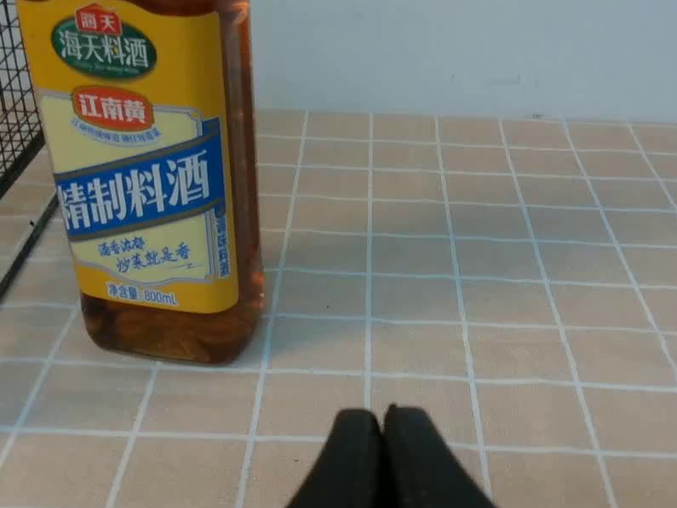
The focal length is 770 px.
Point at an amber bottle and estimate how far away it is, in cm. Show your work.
Position in the image: (136, 158)
Edge pixels: (51, 158), (254, 148)
Size in the image = √((254 − 51)² + (158 − 148)²) = 203 px
Real size ≈ 7.5 cm
Distance from the camera = focal length × real size ÷ size in the image = 770 × 7.5 ÷ 203 = 28.4 cm
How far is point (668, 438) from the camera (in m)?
0.328
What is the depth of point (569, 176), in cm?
51.1
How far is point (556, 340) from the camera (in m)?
0.377
